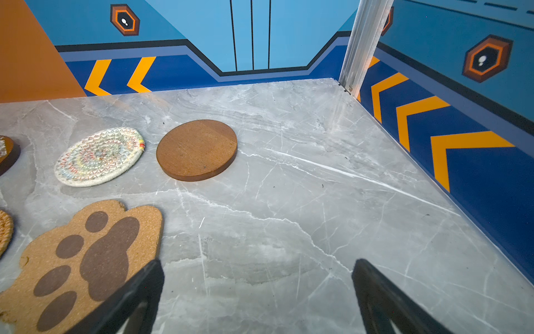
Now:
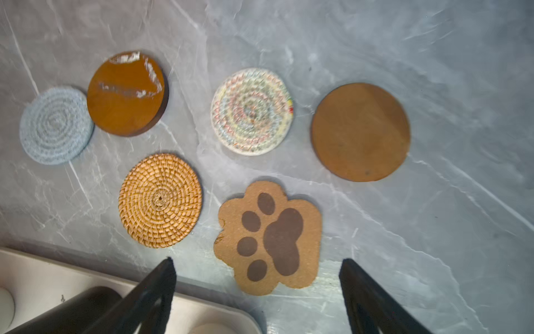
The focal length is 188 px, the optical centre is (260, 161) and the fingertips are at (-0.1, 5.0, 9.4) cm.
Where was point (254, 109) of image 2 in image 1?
[105, 151]
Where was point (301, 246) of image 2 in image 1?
[133, 253]
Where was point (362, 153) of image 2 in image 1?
[200, 155]
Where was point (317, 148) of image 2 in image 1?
[161, 161]
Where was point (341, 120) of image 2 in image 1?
[182, 140]
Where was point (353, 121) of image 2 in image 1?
[191, 139]
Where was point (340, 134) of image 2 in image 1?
[181, 148]
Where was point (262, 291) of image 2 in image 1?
out of view
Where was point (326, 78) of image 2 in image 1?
[175, 125]
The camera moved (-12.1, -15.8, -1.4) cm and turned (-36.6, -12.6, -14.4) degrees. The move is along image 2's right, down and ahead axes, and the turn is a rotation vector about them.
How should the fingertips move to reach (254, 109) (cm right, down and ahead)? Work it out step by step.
Same point in image 1: (105, 151)
Lens distortion: small
With the camera's turn undone = (105, 151) rotated by (36.6, 12.6, 14.4) degrees = (151, -25)
Shift in y = -25 - 109 = -134 px
Pixels from centre = -25 - 161 = -186 px
Depth = (focal length * move down - pixels from centre * move ahead) / shift = (188 * (-15.8) - (-186) * (-1.4)) / (-134) = (-2970.4 - 260.4) / (-134) = -3230.8 / (-134) = 24.1 cm
Right of the camera: about -0.8 cm
Down from the camera: about -6.2 cm
From the fingertips = (right, down, depth) - fingertips = (-0.8, -6.2, 24.1) - (-0.1, 5.0, 9.4) = (-0.7, -11.2, 14.7) cm
Between the fingers? no
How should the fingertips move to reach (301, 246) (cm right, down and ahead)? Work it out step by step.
Same point in image 1: (133, 253)
Lens distortion: small
With the camera's turn undone = (133, 253) rotated by (36.6, 12.6, 14.4) degrees = (189, 100)
Shift in y = 100 - 246 = -146 px
Pixels from centre = 100 - 161 = -61 px
Depth = (focal length * move down - pixels from centre * move ahead) / shift = (188 * (-15.8) - (-61) * (-1.4)) / (-146) = (-2970.4 - 85.4) / (-146) = -3055.8 / (-146) = 20.9 cm
Right of the camera: about 4.6 cm
Down from the camera: about 8.9 cm
From the fingertips = (right, down, depth) - fingertips = (4.6, 8.9, 20.9) - (-0.1, 5.0, 9.4) = (4.7, 3.9, 11.5) cm
Between the fingers? no
